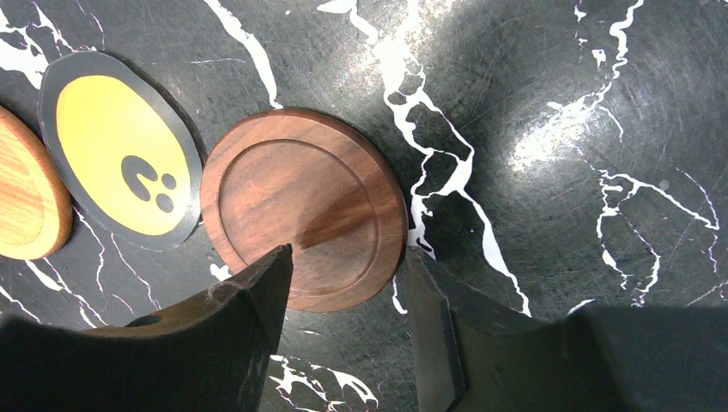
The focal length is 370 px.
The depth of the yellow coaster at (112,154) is 6.7 inches.
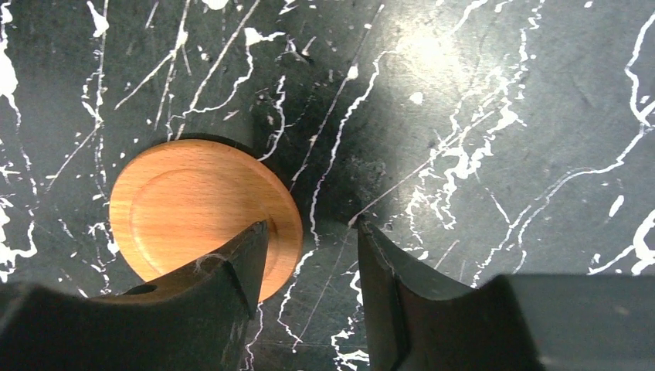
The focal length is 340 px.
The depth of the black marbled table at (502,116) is 5.2 inches.
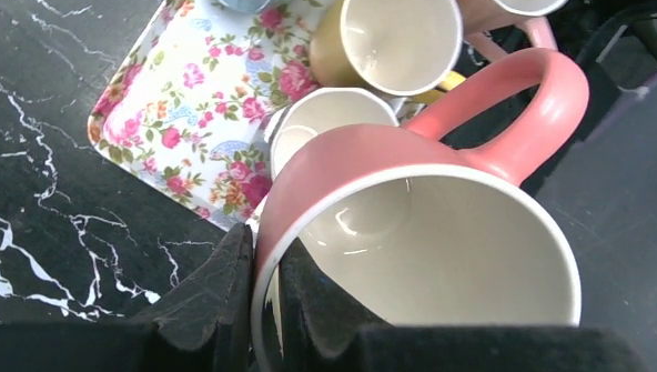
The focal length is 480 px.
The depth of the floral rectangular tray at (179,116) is 14.0 inches.
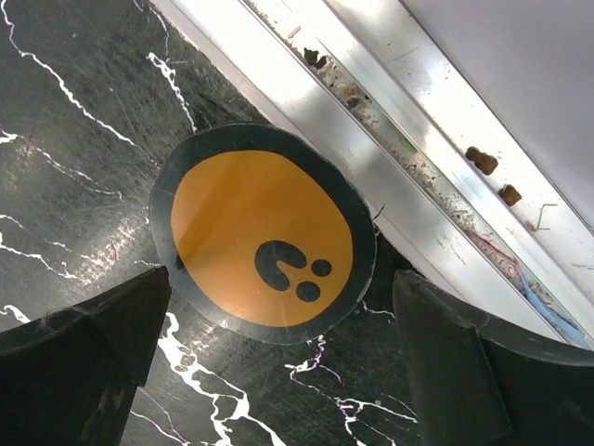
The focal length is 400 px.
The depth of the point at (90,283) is 6.7 inches.
